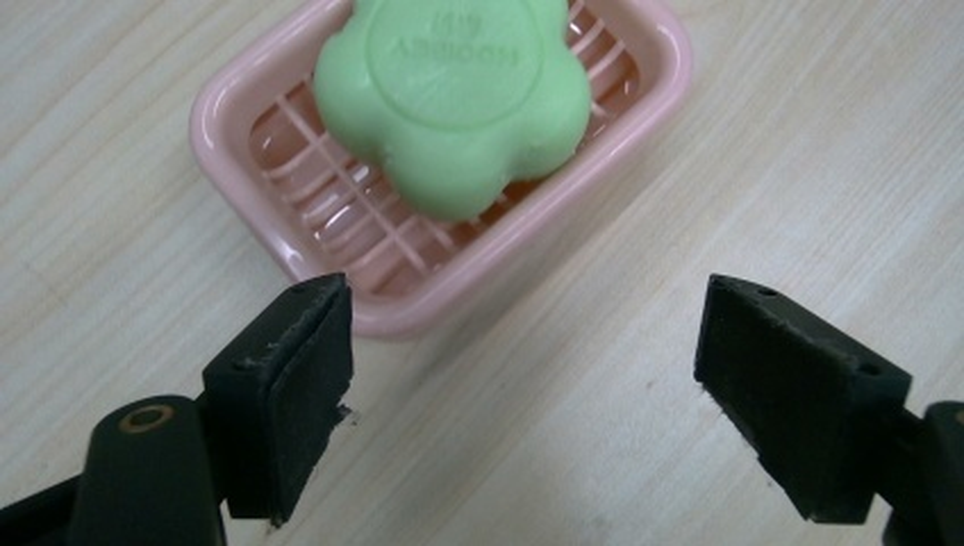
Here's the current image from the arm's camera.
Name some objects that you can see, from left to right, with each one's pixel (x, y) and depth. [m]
1. pink plastic soap dish: [258, 133]; 0.141 m
2. green flower-shaped soap: [455, 101]; 0.108 m

